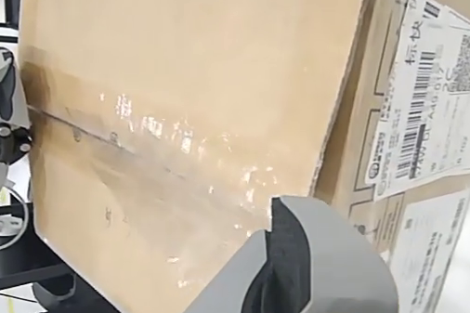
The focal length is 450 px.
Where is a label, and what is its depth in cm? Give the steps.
Location: (442, 89)
Edge pixels: (416, 187), (461, 15)
Apparent size = √((461 - 416)² + (187 - 15)²) = 178 px
Real size ≈ 8.2 cm
Distance from the camera = focal length · real size / apparent size = 450 · 8.2 / 178 = 20.7 cm
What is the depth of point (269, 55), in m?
0.176
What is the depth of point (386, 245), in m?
0.225
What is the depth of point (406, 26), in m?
0.168
